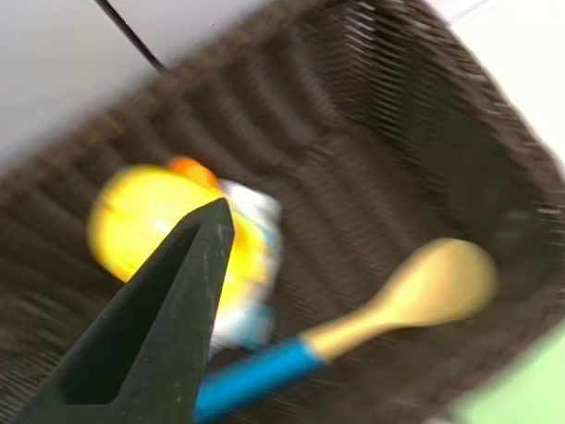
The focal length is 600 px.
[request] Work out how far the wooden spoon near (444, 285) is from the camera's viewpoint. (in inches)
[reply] 12.7in
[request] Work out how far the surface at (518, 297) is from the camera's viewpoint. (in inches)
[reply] 10.1in
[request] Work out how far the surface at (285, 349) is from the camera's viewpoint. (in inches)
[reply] 13.1in
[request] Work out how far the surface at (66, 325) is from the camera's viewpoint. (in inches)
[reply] 14.6in
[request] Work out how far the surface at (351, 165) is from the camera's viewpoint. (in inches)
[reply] 14.1in
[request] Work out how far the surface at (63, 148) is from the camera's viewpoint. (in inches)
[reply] 11.4in
